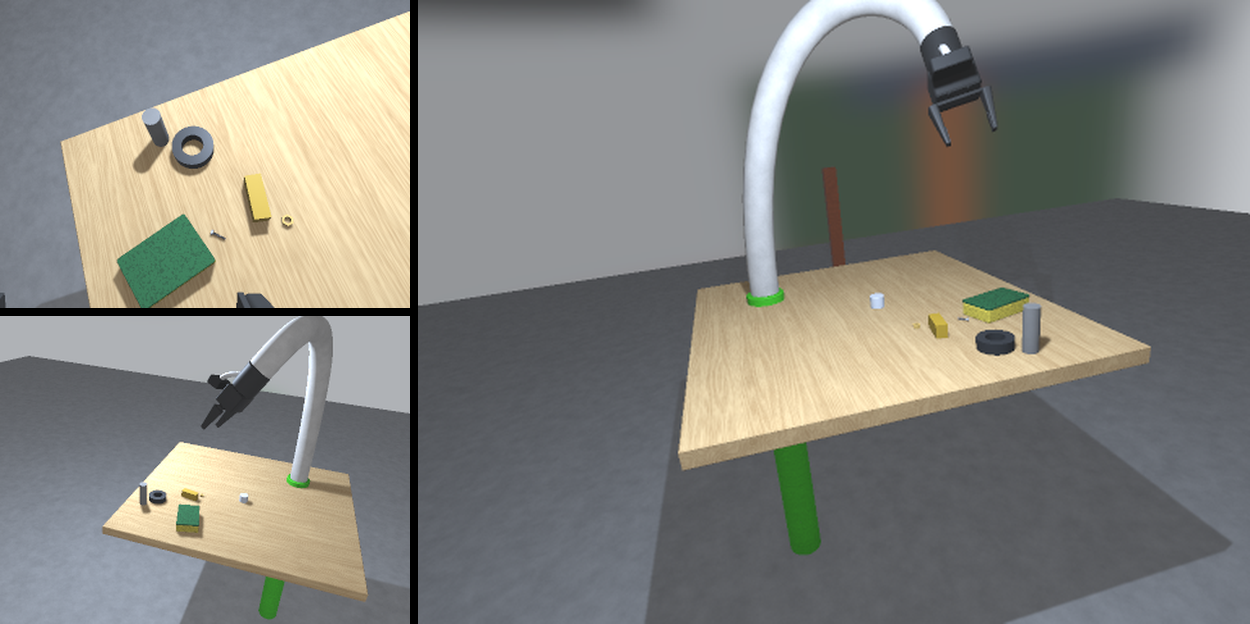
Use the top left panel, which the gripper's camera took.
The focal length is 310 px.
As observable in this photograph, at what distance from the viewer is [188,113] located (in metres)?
0.486

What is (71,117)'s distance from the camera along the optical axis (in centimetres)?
136.0

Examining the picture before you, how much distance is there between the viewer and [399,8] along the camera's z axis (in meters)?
1.489

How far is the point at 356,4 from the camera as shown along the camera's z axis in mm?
1510

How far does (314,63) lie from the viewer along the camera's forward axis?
510 mm

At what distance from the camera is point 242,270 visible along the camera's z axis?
0.402 m
